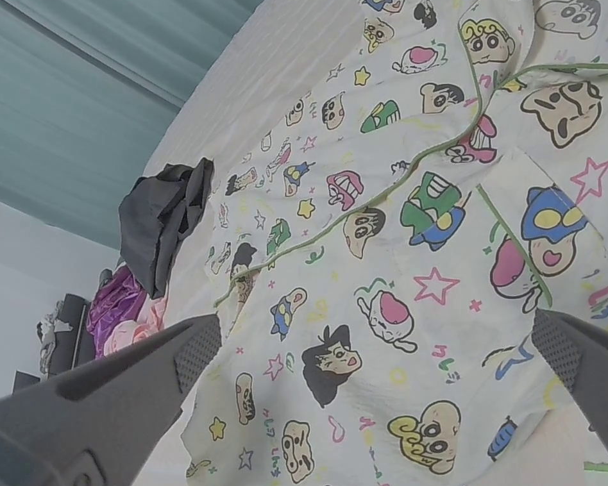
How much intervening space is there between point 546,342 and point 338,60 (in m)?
0.407

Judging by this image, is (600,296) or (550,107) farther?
(550,107)

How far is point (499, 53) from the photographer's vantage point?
0.554 feet

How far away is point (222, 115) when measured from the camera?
76.4cm

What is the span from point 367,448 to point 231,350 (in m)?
0.211

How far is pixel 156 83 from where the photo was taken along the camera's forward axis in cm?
157.0

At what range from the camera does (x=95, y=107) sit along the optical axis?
1644mm

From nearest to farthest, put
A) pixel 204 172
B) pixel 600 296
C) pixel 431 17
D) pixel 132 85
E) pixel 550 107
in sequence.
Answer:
pixel 600 296 → pixel 550 107 → pixel 431 17 → pixel 204 172 → pixel 132 85

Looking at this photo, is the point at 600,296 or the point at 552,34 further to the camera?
the point at 552,34

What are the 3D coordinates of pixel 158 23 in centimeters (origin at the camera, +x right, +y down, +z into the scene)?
(-74.9, -98.6, 131.7)

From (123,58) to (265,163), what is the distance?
154.3 cm

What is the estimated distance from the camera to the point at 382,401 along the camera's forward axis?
0.200 m

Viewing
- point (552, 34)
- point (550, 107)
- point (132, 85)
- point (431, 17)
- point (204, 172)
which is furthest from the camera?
point (132, 85)

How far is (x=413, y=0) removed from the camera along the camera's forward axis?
0.870 feet

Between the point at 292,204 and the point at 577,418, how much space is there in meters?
0.288

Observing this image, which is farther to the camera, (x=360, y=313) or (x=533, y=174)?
(x=360, y=313)

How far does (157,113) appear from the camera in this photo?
5.625 ft

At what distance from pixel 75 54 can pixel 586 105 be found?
2038mm

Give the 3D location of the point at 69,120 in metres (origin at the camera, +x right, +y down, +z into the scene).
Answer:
(-1.412, -0.620, 1.692)

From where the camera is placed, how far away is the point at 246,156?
1.630 feet

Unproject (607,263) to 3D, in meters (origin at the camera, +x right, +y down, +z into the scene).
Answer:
(0.130, 0.018, 0.110)

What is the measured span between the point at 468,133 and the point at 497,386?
6.01 inches

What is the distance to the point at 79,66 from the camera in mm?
1439
